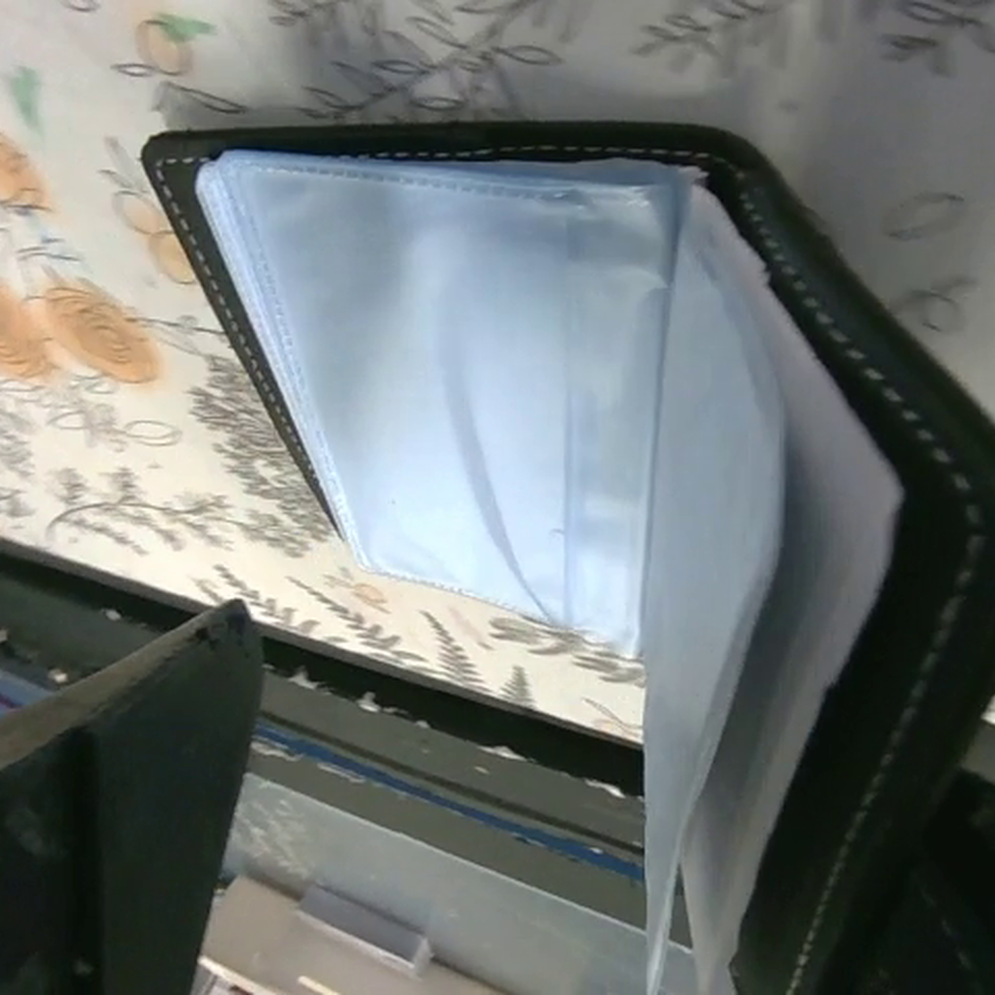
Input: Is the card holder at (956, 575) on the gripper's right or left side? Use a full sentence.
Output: In the photo, the card holder at (956, 575) is found to the right of the gripper.
